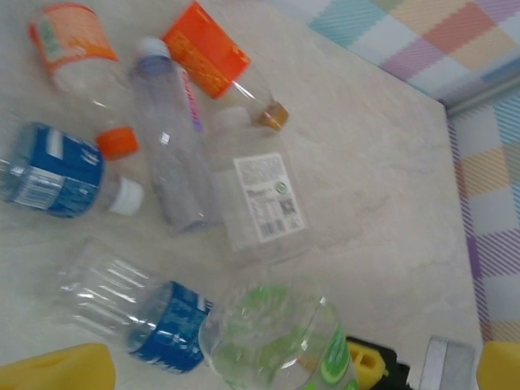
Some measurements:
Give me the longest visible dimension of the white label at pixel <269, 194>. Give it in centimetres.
8.3
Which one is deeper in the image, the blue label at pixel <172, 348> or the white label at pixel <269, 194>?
white label
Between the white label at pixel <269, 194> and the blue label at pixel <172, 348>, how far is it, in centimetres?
16.8
